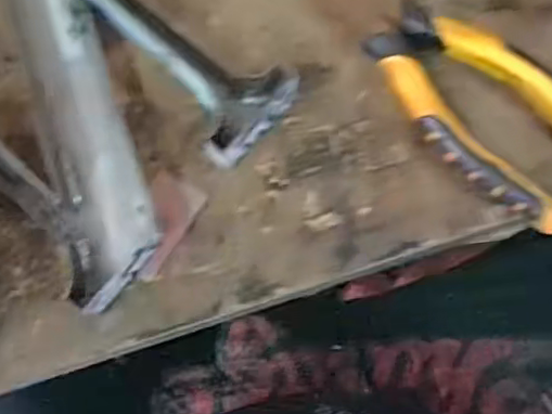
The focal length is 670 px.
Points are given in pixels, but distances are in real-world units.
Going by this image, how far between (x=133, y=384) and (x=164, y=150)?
21.6 centimetres

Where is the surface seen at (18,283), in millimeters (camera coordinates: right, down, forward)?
(-116, 34, 293)

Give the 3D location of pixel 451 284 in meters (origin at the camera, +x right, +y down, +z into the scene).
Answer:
(0.133, 0.060, 0.525)

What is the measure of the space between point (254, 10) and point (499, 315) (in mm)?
312

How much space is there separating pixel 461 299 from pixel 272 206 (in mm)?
268

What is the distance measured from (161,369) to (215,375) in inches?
1.52

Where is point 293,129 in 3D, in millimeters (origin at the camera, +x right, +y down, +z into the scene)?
(7, -35, 307)

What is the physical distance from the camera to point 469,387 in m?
0.465

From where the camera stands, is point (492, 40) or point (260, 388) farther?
point (260, 388)

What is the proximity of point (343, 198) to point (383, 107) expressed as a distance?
45mm

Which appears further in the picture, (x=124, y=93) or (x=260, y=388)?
(x=260, y=388)

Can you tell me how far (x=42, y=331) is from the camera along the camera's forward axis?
0.957ft

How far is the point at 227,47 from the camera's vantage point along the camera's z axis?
1.024ft

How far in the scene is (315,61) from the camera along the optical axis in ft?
1.029

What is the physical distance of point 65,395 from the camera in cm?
44.3

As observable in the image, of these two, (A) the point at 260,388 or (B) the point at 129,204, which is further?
(A) the point at 260,388

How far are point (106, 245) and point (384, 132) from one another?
0.440 ft

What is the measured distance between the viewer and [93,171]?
0.302 meters

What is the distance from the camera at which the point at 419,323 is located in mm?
508

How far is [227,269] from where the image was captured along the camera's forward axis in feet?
0.979

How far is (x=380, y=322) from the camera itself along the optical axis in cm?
50.8
